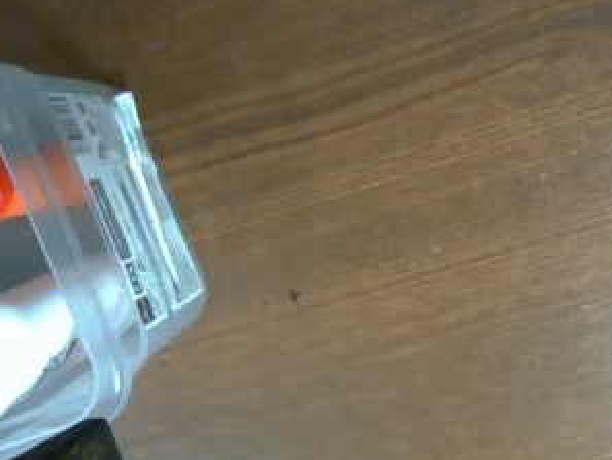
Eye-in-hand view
Along the viewing direction, how far away is the spot at pixel [493, 405]? Tell me briefly.
Answer: 29.5 cm.
Along the viewing direction, how far away is the spot at pixel [124, 155]? Tell me briefly.
Answer: 28.8 cm.
Along the viewing direction, how far away is the spot at pixel [446, 199]? Tell me briefly.
Answer: 28.5 cm.
Along the viewing direction, how far away is the spot at pixel [355, 62]? Tell me briefly.
Answer: 28.5 cm.
